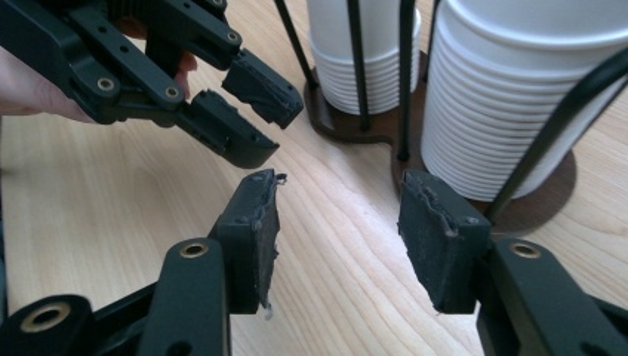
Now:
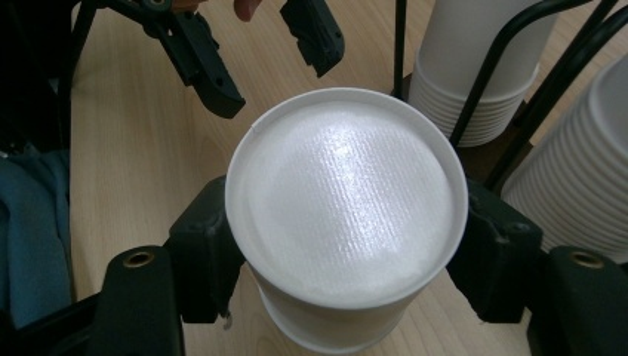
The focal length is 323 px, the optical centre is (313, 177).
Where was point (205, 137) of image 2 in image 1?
[137, 168]
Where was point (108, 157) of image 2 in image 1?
[43, 212]
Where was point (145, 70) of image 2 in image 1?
[73, 121]
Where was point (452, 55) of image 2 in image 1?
[329, 25]
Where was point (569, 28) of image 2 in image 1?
out of view
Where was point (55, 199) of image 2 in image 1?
out of view
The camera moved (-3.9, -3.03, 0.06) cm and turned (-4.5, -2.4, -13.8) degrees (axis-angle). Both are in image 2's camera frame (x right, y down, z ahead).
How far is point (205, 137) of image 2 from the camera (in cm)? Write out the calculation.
In image 1: (137, 168)
Lens distortion: small
Without the rotation = (137, 168) rotated by (4.5, 2.4, 13.8) degrees = (162, 103)
Parallax in x = 162 - 205 = -43 px
Pixels from centre = 162 - 313 = -151 px
Depth = (focal length * move right - pixels from centre * move ahead) / parallax = (323 * (-3.9) - (-151) * 0.06) / (-43) = (-1259.7 - (-9.06)) / (-43) = -1250.64 / (-43) = 29.1 cm
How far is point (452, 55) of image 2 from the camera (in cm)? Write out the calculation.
In image 1: (329, 25)
Lens distortion: small
Without the rotation = (329, 25) rotated by (4.5, 2.4, 13.8) degrees = (384, 2)
Parallax in x = 384 - 452 = -68 px
Pixels from centre = 384 - 313 = 71 px
Depth = (focal length * move right - pixels from centre * move ahead) / parallax = (323 * (-3.9) - 71 * 0.06) / (-68) = (-1259.7 - 4.26) / (-68) = -1263.96 / (-68) = 18.6 cm
